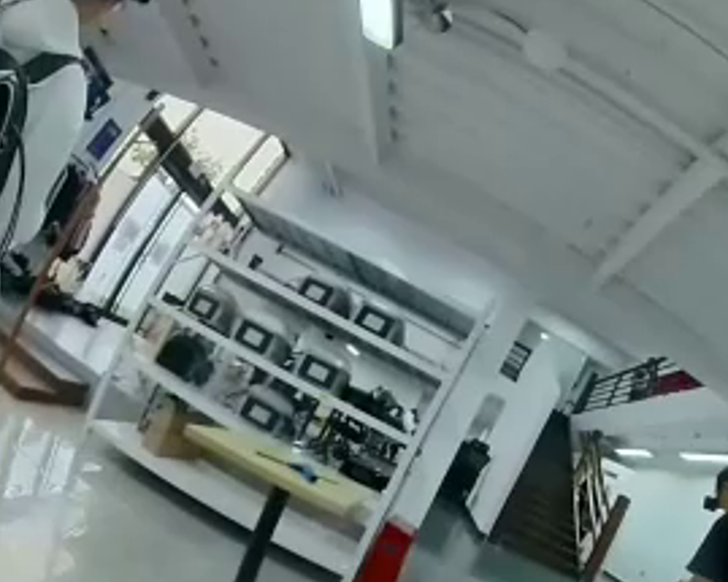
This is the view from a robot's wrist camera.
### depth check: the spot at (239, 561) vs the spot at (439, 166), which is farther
the spot at (439, 166)

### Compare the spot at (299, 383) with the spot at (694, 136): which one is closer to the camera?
the spot at (694, 136)

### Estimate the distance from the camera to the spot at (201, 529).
2.26 m

